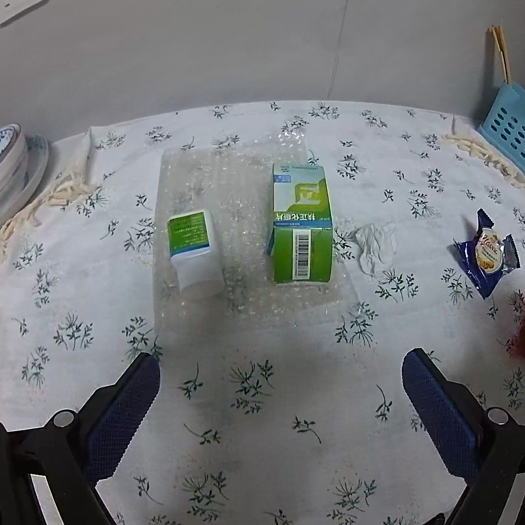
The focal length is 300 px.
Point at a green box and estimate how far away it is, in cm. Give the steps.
Pixel: (300, 246)
Opposite edges: (272, 222), (331, 222)
Size in the image = 331 - 272 = 59 px
Real size ≈ 4.8 cm
Depth = focal length · real size / size in the image = 300 · 4.8 / 59 = 24.4 cm
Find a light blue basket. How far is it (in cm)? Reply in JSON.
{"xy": [513, 129], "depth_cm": 36.7}
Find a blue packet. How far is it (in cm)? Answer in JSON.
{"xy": [488, 258], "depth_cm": 29.1}
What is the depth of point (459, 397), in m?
0.075
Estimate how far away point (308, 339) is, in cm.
25.2
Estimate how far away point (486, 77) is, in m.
0.377
